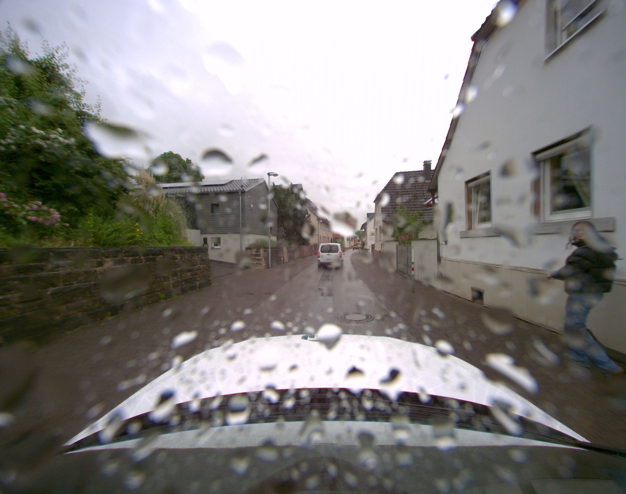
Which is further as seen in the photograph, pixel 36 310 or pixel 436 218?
pixel 436 218

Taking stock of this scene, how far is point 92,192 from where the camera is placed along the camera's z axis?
18.9 feet

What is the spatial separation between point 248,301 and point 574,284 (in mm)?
6234

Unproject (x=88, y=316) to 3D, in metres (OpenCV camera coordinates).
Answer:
(-4.34, 1.32, 4.44)

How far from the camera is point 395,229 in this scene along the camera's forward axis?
1777cm

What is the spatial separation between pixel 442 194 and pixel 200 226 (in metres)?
15.0

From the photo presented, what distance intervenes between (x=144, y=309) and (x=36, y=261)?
6.89 feet

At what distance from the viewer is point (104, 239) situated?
564 cm

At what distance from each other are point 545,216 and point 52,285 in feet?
28.1

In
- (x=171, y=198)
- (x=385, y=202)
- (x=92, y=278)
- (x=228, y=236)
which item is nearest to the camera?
(x=92, y=278)

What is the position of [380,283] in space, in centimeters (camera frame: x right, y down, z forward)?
(256, 153, 958)

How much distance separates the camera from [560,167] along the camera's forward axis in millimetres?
4172

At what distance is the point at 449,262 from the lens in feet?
22.4

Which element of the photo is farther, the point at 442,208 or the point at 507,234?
the point at 442,208

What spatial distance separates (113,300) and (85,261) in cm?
98

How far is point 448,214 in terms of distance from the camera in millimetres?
6943

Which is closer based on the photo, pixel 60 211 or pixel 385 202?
pixel 60 211

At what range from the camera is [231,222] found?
15995 millimetres

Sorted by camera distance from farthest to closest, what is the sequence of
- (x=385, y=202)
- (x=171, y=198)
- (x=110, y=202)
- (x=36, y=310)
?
(x=385, y=202)
(x=171, y=198)
(x=110, y=202)
(x=36, y=310)

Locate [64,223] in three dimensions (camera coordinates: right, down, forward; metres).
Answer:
(-5.22, -0.45, 4.84)

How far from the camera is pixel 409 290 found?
25.4ft

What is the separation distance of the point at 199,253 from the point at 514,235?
29.2ft

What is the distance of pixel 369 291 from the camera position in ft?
26.3
